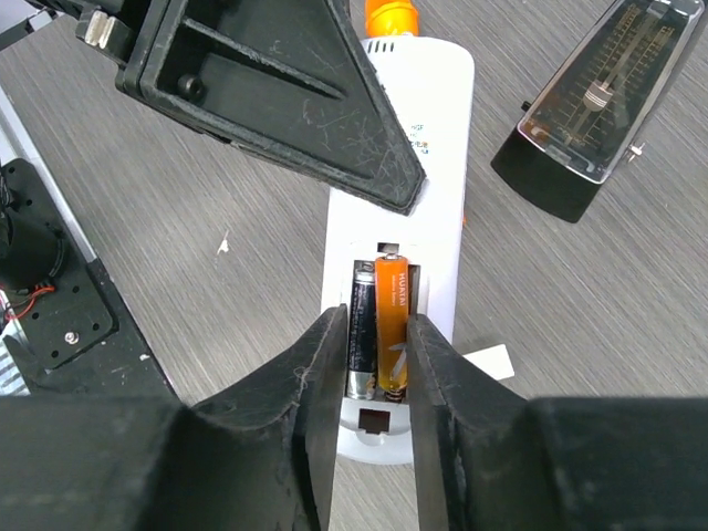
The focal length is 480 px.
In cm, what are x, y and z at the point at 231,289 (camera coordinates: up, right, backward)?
(-2.1, -10.6, -42.4)

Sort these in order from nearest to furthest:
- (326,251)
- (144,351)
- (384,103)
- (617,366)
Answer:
(384,103) → (326,251) → (617,366) → (144,351)

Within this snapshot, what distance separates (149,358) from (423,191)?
347 millimetres

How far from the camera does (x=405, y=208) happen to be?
143 millimetres

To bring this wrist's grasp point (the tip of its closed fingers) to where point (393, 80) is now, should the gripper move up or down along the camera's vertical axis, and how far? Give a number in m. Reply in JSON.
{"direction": "up", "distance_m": 0.075}

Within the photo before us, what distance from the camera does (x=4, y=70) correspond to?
0.507 m

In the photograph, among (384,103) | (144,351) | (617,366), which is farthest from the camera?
(144,351)

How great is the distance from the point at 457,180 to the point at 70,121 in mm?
468

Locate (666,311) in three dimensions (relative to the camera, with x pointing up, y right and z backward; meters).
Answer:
(-0.038, 0.259, -0.378)

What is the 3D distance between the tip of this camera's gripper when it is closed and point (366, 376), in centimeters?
1.8

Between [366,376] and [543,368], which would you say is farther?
[543,368]

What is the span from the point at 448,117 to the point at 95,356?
38.9 cm

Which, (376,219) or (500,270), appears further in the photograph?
(500,270)

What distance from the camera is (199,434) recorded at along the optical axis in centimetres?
4.3

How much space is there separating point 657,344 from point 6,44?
0.694 m

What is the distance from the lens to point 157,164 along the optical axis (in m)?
0.462

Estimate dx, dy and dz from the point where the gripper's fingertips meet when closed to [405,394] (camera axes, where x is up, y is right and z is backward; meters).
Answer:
(-0.024, 0.010, -0.003)

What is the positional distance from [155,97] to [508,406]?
0.122 meters

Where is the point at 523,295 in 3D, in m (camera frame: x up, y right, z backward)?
(-0.026, 0.143, -0.394)

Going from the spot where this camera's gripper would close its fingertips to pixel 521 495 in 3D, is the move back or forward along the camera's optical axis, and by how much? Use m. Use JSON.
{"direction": "back", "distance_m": 0.109}

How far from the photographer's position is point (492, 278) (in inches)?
15.77

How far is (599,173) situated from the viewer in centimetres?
34.4

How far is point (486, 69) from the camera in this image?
448 mm

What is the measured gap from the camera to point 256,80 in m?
0.145

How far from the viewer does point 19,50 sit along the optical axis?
0.511 meters

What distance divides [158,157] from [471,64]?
1.252 feet
